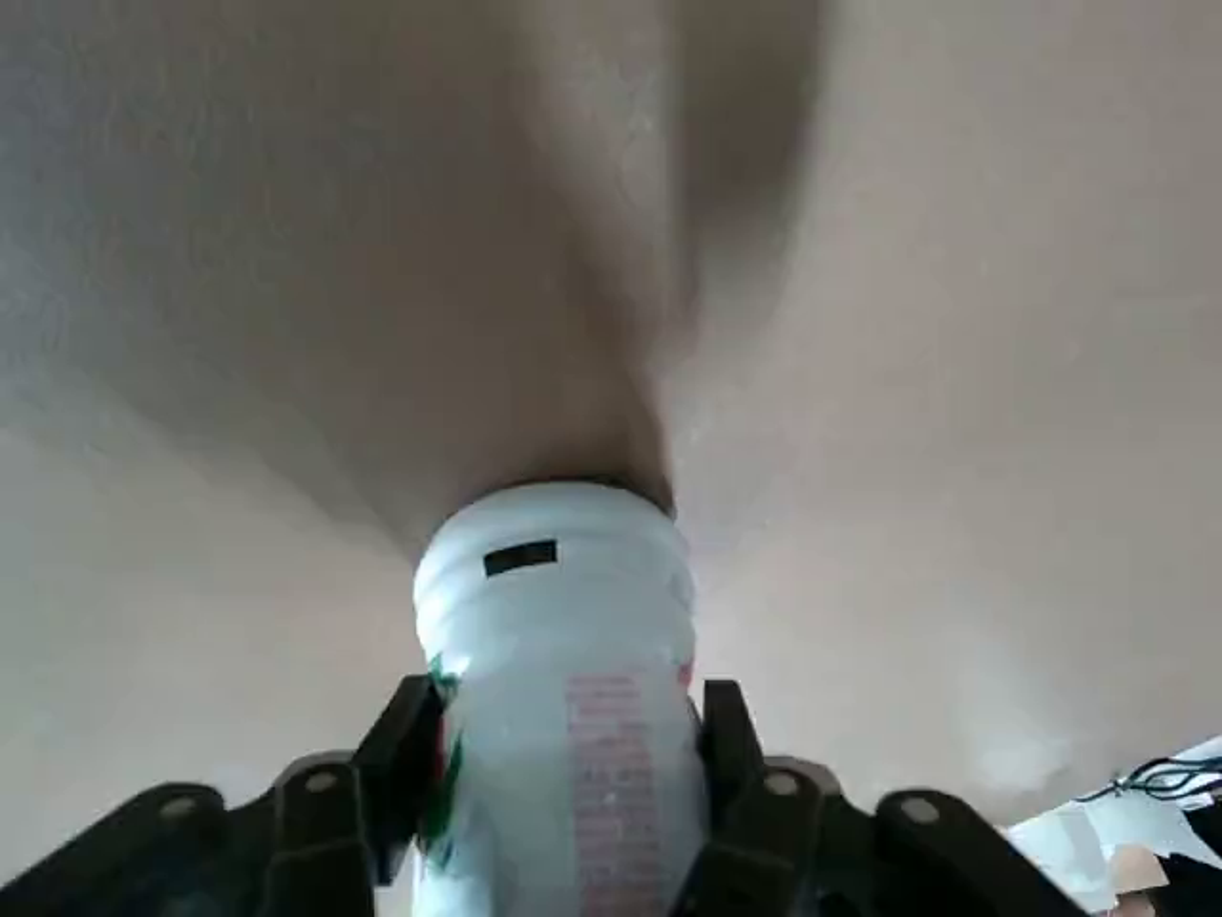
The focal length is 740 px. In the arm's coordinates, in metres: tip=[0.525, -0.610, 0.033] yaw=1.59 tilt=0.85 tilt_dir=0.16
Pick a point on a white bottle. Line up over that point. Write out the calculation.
White bottle: pixel (554, 591)
Where the gripper would land: (555, 550)
Error right in the image ≈ 0.000 m
Error up in the image ≈ 0.031 m, ignoring height (the point only appears below the landing spot because of the viewpoint)
Image right, in the arm's axes = (cos(yaw), sin(yaw)) = (cos(1.59), sin(1.59)) = (-0.019, 1.000)
Image up, in the arm's axes = (-sin(yaw), cos(yaw)) = (-1.000, -0.019)
Move = error right × image right + error up × image up = 0.000 × (-0.019, 1.000) + 0.031 × (-1.000, -0.019) = (-0.031, -0.001) m
Goal = tip + move = (0.525, -0.610) + (-0.031, -0.001) = (0.494, -0.611) m
Distance to move = √((-0.031)² + (-0.001)²) = 0.031 m
Lined up before the move (within 0.02 m)? 0.031 ≥ 0.02, so no
